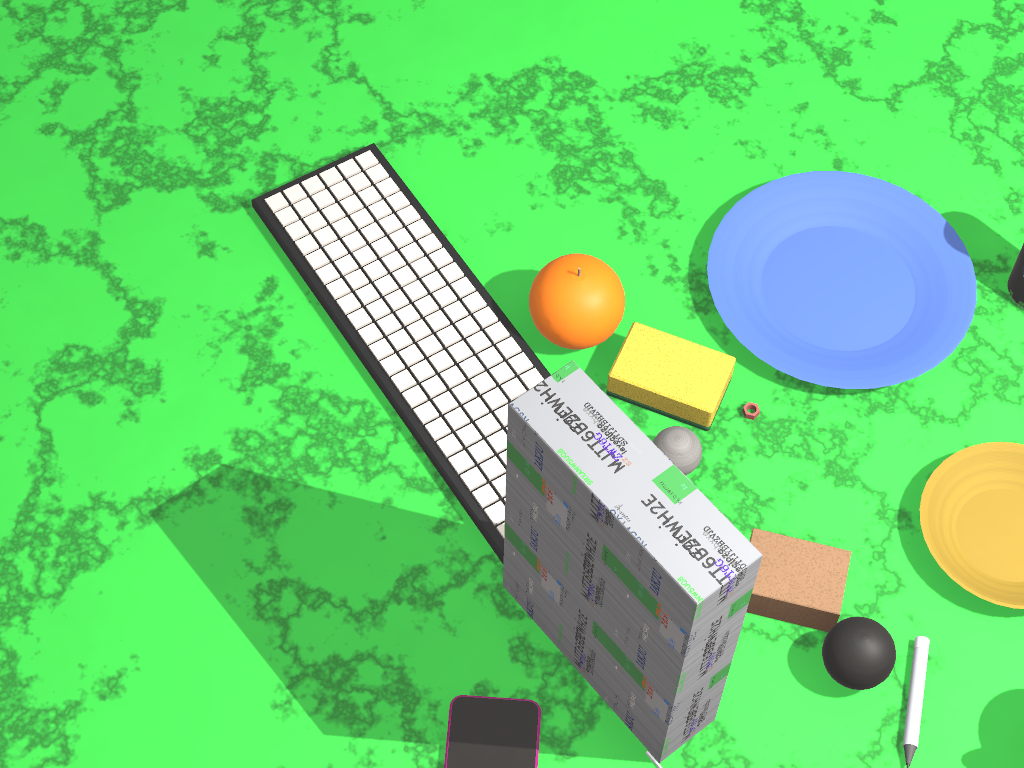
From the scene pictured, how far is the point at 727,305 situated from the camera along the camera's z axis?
63.10 inches

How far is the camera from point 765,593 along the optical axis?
4.699 feet

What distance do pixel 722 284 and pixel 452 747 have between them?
19.32 inches

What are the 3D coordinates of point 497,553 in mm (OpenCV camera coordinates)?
(-12, 138, 1479)

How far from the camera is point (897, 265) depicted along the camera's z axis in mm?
1647

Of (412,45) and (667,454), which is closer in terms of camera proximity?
(667,454)

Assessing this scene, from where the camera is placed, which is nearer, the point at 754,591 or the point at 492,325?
the point at 754,591

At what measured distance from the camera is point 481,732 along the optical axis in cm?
139.5

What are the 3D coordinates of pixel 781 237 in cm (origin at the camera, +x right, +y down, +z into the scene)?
(24.7, -13.4, 166.1)

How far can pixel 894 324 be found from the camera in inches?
63.47

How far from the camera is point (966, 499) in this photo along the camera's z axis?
1.52 m

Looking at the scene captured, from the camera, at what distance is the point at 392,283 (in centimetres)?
161.1

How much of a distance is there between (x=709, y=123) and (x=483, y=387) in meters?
0.38

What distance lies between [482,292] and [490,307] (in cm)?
1.8

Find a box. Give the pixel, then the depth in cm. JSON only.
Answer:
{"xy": [798, 580], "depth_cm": 143.9}

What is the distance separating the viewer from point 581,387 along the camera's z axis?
4.076ft

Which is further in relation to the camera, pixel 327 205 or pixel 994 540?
pixel 327 205

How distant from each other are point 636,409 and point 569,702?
277 millimetres

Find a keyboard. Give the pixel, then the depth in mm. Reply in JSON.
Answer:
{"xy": [411, 319], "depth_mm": 1590}
